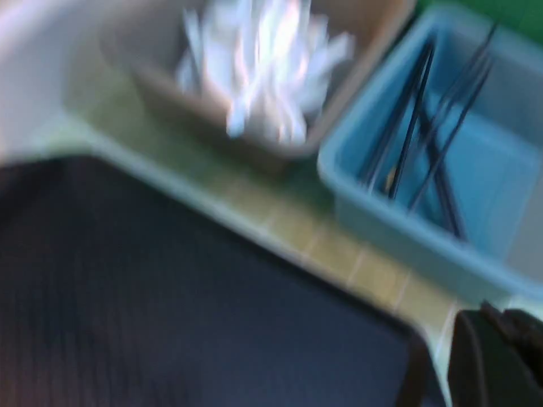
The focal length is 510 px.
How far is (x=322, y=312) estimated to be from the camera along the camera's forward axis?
430mm

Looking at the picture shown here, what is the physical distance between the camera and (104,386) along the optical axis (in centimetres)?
36.7

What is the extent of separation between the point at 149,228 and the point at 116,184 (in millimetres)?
60

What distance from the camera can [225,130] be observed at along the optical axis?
0.469 metres

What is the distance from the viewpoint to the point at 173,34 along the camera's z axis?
0.541 m

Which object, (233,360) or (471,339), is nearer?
(471,339)

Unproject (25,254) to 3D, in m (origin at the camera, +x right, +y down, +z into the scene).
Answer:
(-0.199, 0.041, 0.425)

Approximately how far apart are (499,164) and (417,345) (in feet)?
0.922

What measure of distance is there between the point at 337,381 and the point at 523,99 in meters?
0.393

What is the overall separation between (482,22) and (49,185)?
49.0 cm

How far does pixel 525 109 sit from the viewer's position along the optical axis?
58.2 centimetres

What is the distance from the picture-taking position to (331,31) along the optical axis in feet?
2.179

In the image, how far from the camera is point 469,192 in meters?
0.560

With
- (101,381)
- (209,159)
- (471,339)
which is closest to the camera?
(471,339)

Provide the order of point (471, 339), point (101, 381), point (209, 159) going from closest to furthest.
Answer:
point (471, 339)
point (101, 381)
point (209, 159)

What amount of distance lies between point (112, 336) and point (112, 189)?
0.148 meters

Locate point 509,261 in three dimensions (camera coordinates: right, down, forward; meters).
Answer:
(0.234, 0.057, 0.496)

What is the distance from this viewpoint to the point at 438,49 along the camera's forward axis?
23.66 inches

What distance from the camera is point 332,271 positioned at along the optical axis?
46.5cm

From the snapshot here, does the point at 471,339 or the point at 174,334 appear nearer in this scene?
the point at 471,339

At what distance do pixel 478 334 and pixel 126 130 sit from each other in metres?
0.489

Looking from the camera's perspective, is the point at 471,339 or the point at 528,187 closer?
the point at 471,339

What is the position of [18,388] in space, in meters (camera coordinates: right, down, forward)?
(-0.174, 0.128, 0.360)
